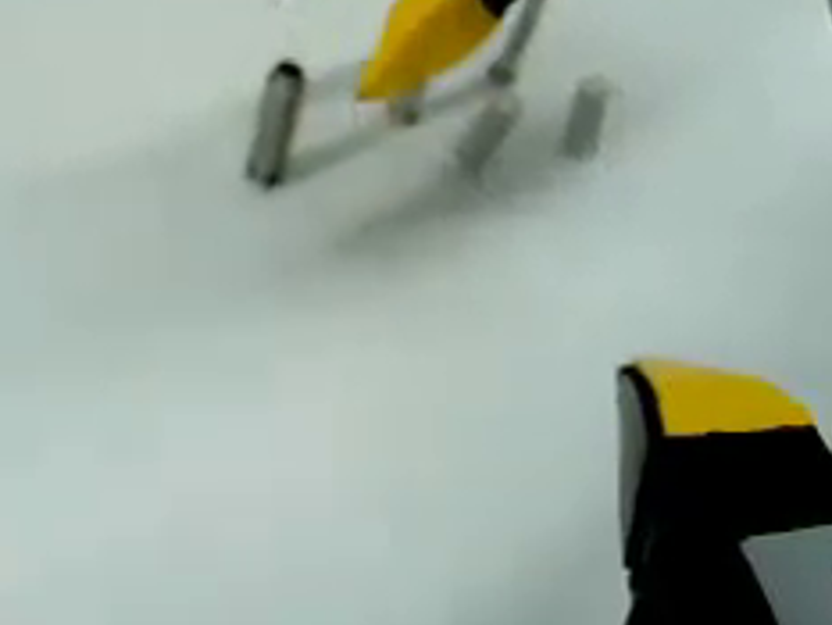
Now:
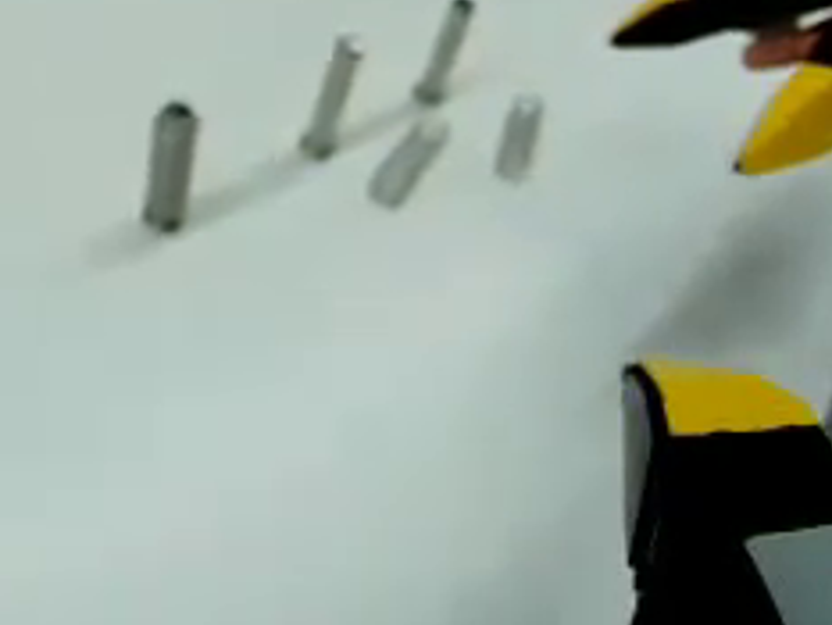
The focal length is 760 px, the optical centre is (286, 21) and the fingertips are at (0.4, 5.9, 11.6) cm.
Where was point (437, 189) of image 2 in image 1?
[510, 162]
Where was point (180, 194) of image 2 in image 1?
[283, 149]
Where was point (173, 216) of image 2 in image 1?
[274, 170]
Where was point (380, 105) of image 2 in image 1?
[457, 81]
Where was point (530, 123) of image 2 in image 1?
[597, 104]
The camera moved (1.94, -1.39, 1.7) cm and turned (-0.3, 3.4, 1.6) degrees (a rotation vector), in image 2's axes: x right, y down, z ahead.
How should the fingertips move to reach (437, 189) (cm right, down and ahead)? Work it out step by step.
In image 1: (510, 162)
Lens distortion: small
Without the rotation = (510, 162) rotated by (0.3, -3.4, -1.6) degrees = (465, 150)
Shift in y = 150 - 189 = -39 px
Pixels from centre = 150 - 21 = 129 px
Depth = (focal length * move down - pixels from centre * move ahead) / shift = (760 * (-1.39) - 129 * 1.7) / (-39) = (-1056.4 - 219.3) / (-39) = -1275.7 / (-39) = 32.7 cm
Right of the camera ≈ 6.7 cm
Down from the camera ≈ 7.5 cm
Offset = (right, down, depth) - fingertips = (6.7, 7.5, 32.7) - (0.4, 5.9, 11.6) = (6.3, 1.6, 21.1) cm
Would the fingertips close on that exact spot? no
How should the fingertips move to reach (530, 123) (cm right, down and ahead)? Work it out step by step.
In image 1: (597, 104)
Lens distortion: noticeable, but triangulation still works here
Without the rotation = (597, 104) rotated by (0.3, -3.4, -1.6) degrees = (547, 90)
Shift in y = 90 - 123 = -33 px
Pixels from centre = 90 - 21 = 69 px
Depth = (focal length * move down - pixels from centre * move ahead) / shift = (760 * (-1.39) - 69 * 1.7) / (-33) = (-1056.4 - 117.3) / (-33) = -1173.7 / (-33) = 35.6 cm
Right of the camera ≈ 11.9 cm
Down from the camera ≈ 5.0 cm
Offset = (right, down, depth) - fingertips = (11.9, 5.0, 35.6) - (0.4, 5.9, 11.6) = (11.5, -0.9, 24.0) cm
Would the fingertips close on that exact spot? no
